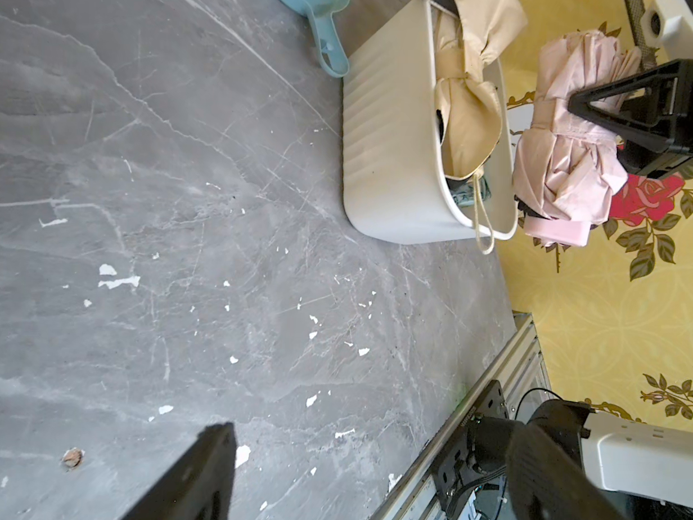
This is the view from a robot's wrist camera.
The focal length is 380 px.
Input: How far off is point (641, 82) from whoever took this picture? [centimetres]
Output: 29.6 centimetres
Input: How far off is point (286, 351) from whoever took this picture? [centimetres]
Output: 33.8 centimetres
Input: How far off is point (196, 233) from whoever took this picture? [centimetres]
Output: 29.4 centimetres
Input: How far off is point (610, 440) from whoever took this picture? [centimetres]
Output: 37.8 centimetres
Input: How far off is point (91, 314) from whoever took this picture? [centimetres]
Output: 24.4 centimetres
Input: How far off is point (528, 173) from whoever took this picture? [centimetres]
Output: 39.2 centimetres
